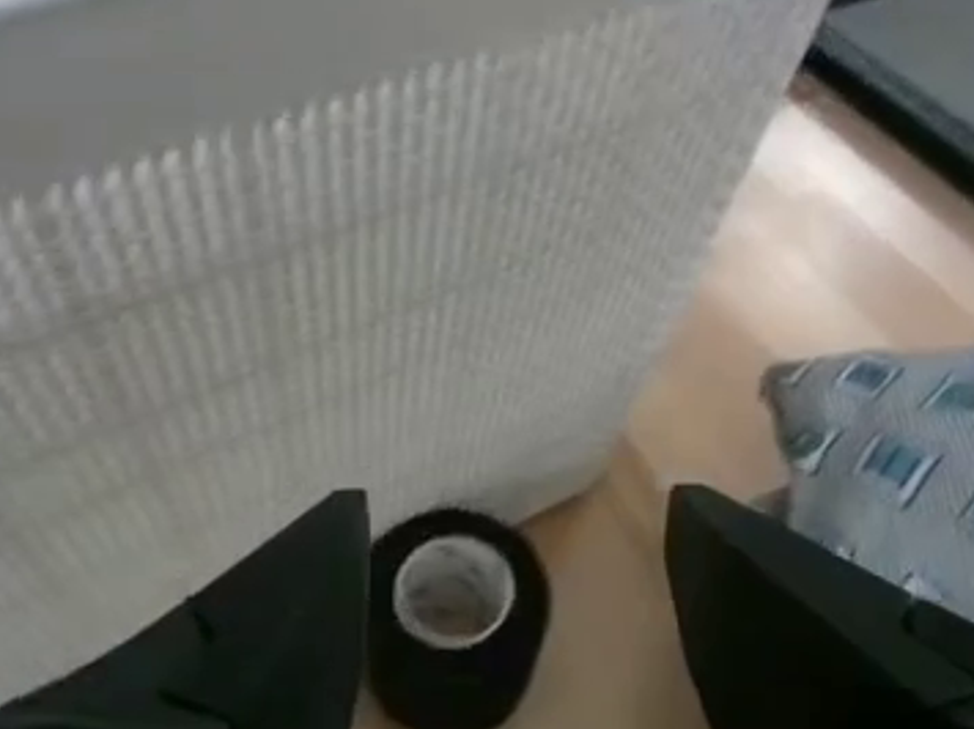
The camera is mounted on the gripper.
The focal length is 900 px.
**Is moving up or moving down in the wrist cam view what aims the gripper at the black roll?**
Down.

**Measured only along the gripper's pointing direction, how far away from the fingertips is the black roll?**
Approx. 121 mm.

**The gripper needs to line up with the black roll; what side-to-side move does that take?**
9 mm left.

